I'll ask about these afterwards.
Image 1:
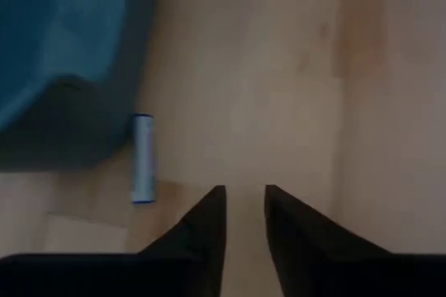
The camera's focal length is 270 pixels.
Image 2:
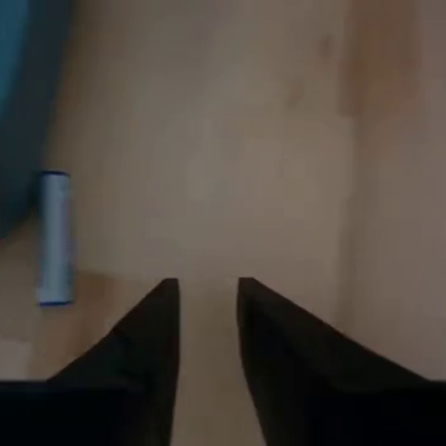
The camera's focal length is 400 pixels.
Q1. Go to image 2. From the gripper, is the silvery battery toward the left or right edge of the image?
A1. Left

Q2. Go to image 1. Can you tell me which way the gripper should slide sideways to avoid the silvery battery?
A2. Right

